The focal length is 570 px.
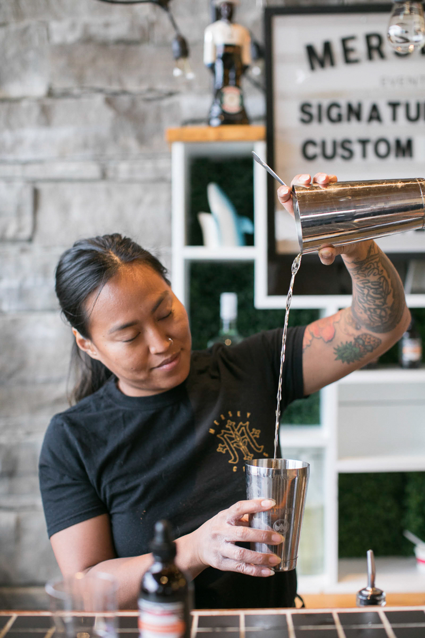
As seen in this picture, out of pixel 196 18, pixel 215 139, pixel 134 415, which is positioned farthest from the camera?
pixel 196 18

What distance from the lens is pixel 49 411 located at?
2.09 metres

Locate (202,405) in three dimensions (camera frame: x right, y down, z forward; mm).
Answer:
(-21, 179, 1169)

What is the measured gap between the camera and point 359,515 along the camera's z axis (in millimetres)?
2031

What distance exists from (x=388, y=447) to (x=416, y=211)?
1.33 meters

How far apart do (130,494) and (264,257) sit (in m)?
0.90

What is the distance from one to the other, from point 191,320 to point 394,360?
2.42ft

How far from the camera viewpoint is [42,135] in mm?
2088

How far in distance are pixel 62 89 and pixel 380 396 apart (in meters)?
1.60

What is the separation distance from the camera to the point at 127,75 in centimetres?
206

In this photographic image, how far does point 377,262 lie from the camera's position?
106 cm

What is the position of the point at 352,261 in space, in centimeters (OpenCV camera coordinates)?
(26, -11, 106)

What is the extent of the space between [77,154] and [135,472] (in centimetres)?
137

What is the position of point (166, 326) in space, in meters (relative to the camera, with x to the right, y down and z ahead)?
(-0.09, 0.01, 1.10)

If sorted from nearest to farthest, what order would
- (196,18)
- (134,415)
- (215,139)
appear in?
(134,415), (215,139), (196,18)

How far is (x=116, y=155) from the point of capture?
2070 millimetres

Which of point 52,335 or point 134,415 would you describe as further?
point 52,335

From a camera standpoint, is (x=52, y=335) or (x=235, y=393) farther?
(x=52, y=335)

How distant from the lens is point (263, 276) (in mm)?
1752

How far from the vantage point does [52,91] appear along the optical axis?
208 cm

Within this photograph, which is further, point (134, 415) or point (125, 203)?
point (125, 203)

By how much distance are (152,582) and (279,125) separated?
1.57 m

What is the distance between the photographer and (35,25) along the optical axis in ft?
6.77
